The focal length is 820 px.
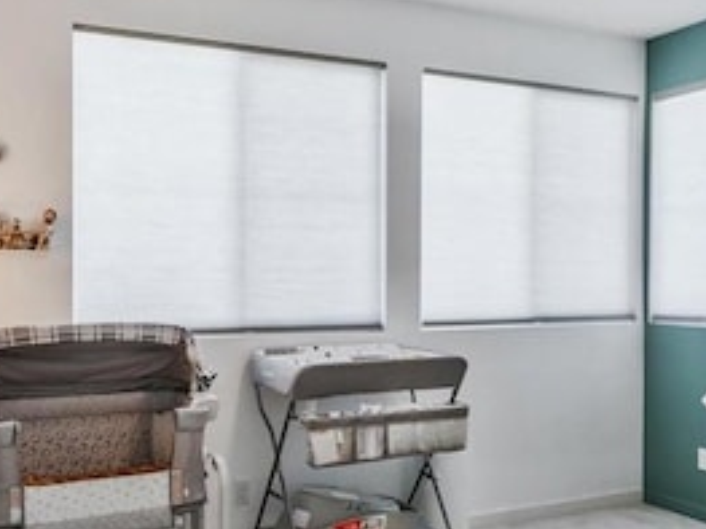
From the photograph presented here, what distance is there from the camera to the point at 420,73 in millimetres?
4101

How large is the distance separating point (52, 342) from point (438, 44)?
2.36 meters

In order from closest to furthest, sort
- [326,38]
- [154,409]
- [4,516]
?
[4,516] → [154,409] → [326,38]

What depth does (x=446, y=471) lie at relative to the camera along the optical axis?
3.74m

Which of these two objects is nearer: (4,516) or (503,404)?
(4,516)

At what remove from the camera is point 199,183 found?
3.61 metres

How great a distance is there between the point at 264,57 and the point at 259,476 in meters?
1.89

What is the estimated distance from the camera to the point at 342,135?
3942mm

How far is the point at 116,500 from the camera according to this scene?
2.76 metres

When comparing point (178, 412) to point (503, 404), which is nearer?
point (178, 412)

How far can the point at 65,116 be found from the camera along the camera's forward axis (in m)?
3.32

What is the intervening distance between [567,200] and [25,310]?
2.86m

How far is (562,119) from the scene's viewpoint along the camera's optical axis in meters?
4.56

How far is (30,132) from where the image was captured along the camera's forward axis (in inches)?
129

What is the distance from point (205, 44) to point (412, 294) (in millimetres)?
1507

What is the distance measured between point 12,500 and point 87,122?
5.12 ft

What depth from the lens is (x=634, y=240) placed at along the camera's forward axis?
4.74 meters

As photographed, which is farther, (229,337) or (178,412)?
(229,337)

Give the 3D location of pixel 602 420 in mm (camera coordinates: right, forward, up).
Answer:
(1391, 4576, -874)

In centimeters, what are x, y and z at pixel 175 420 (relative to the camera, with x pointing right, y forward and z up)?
(-63, 290, -56)

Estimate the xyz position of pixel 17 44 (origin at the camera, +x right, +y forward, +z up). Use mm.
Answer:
(-1318, 3255, 859)

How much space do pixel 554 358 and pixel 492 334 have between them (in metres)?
0.43

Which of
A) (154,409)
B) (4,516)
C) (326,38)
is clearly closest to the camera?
(4,516)
